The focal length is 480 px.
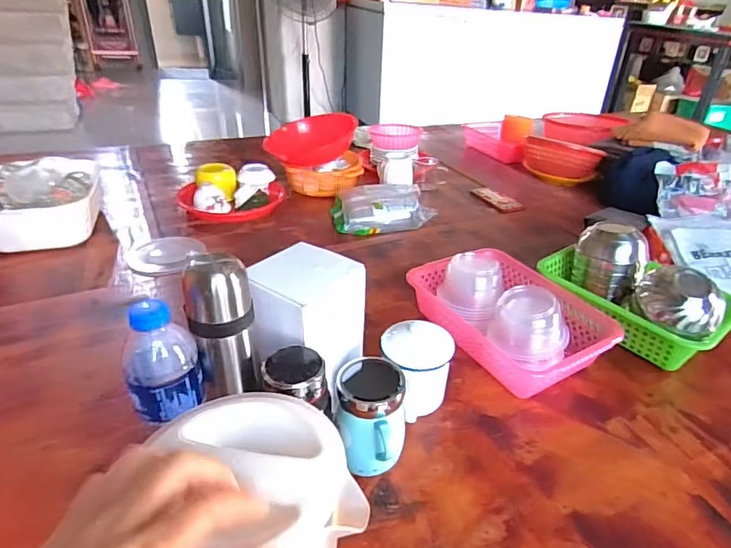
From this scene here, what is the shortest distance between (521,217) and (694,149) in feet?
1.87

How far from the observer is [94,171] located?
117.8cm

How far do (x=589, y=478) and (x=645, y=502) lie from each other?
0.211ft

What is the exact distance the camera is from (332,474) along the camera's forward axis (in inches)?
11.80

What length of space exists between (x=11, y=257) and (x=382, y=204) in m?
0.75

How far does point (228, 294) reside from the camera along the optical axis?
1.571 ft

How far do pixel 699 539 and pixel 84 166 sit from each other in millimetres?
1330

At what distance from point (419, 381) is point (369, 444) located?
107 mm

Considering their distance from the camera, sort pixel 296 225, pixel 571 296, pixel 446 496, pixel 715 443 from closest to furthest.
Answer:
pixel 446 496 → pixel 715 443 → pixel 571 296 → pixel 296 225

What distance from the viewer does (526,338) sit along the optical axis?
2.179ft

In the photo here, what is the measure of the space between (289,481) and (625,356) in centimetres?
64.1

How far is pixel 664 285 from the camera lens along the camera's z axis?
2.230ft

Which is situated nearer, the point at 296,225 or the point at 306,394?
the point at 306,394

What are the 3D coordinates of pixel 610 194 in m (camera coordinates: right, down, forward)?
(0.665, -0.216, 1.236)

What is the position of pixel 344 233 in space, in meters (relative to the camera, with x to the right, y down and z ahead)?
(-0.046, -0.092, 1.098)

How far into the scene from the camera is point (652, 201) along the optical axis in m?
1.09

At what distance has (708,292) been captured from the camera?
0.65 metres

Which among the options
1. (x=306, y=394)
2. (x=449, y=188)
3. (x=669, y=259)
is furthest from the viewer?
(x=449, y=188)

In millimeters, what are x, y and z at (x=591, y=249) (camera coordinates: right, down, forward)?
(397, -44, 803)

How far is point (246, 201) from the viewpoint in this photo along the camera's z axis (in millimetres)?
1185

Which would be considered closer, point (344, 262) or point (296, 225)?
point (344, 262)

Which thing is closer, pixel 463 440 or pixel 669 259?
pixel 463 440

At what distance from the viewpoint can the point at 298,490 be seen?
0.29 m
